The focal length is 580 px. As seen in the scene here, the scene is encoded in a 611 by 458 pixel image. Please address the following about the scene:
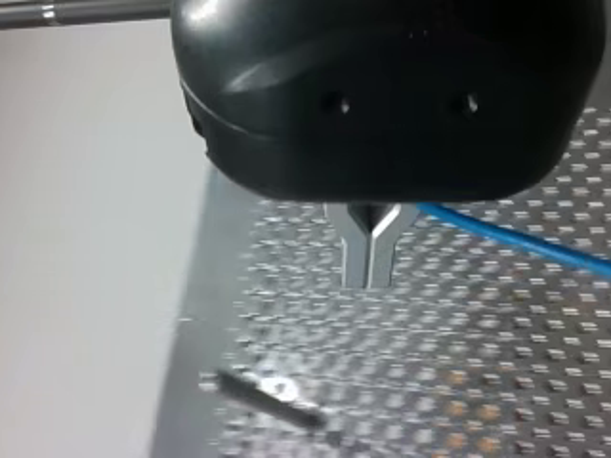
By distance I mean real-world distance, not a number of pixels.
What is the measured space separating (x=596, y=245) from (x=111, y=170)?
0.410m

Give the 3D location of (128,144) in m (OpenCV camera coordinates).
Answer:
(-0.164, -0.079, 0.550)

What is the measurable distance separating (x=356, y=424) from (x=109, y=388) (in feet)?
0.632

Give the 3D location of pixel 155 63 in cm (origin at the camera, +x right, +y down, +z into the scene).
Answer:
(-14.7, -16.3, 58.4)

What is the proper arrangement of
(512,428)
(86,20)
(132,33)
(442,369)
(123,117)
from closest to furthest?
1. (512,428)
2. (442,369)
3. (123,117)
4. (132,33)
5. (86,20)

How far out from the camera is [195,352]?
1.436 ft

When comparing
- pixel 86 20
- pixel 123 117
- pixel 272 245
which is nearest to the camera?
pixel 272 245

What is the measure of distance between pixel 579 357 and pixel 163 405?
11.45 inches

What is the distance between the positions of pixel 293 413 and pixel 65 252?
0.840ft

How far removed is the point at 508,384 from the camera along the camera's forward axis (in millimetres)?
371

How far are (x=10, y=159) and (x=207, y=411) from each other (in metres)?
0.330

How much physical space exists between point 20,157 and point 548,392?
507 mm

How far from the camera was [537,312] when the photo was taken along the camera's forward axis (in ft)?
1.264

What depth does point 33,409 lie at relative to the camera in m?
0.454

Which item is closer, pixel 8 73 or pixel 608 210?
pixel 608 210

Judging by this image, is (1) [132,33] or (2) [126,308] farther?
(1) [132,33]

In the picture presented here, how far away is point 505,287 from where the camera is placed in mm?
398

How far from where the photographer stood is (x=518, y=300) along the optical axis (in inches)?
15.42

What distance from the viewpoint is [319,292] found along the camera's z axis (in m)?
0.431

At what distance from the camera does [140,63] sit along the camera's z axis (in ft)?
1.933

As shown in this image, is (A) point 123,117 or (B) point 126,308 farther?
(A) point 123,117

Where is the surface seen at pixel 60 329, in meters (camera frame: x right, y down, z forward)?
(-0.200, 0.082, 0.479)

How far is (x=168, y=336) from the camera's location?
450 mm
